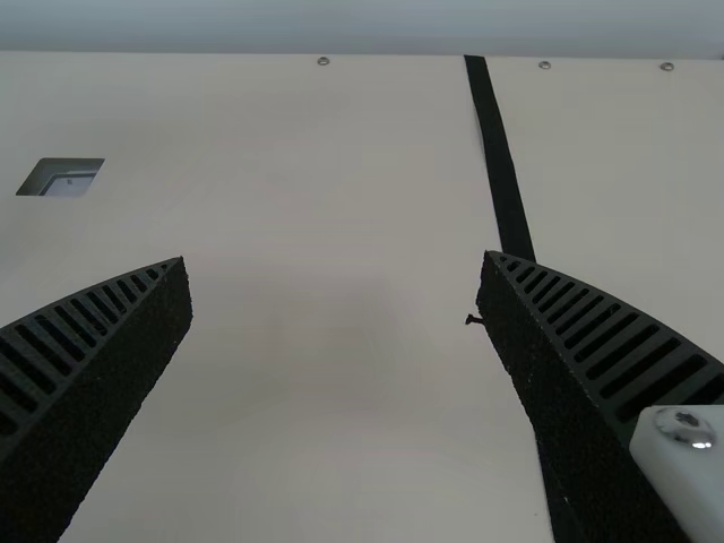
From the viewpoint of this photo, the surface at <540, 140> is 16.7in away.
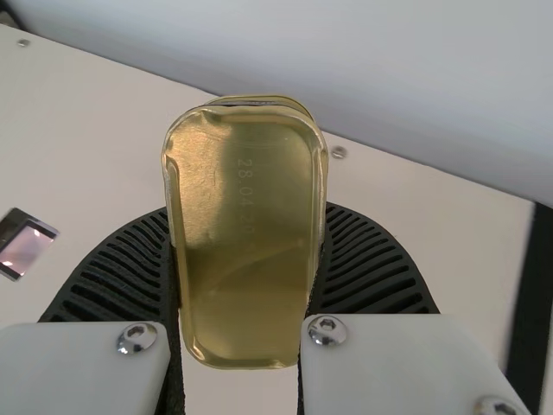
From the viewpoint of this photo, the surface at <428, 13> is 9.8in away.
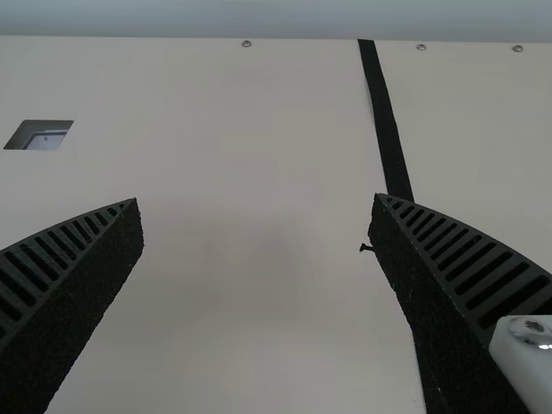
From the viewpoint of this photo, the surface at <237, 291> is 11.2in away.
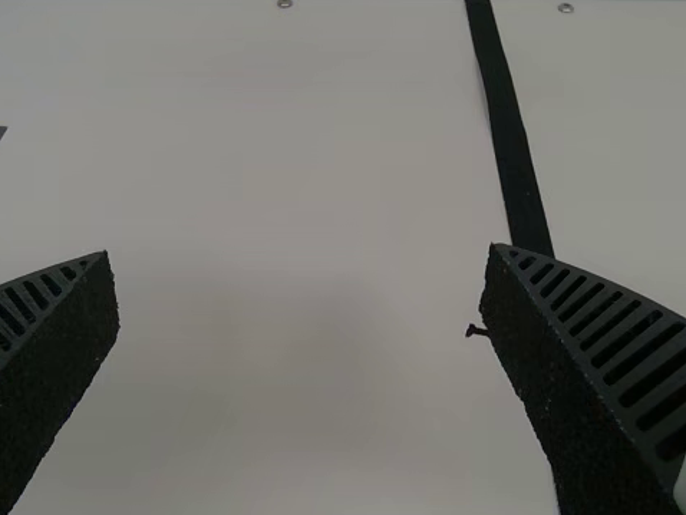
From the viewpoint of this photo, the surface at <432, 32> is 19.2in away.
